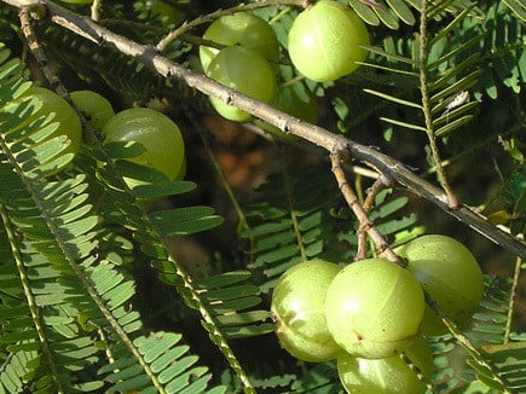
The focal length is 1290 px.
### Jaw opening for the ripe gooseberry at (374,308)? I need it in centimetres. Tell me briefly.
From the image, the width of the ripe gooseberry at (374,308) is estimated at 2.8 cm.

### Set the gripper width for the thin twig at (360,214): how wide is it? I need it in centimetres. Tell me briefly.
For the thin twig at (360,214), the width is 0.3 cm.

### Guess the length of the fruit on branch at (305,311). I need it in centimetres. Tell me briefly.
The physical length of the fruit on branch at (305,311) comes to roughly 3.0 cm.

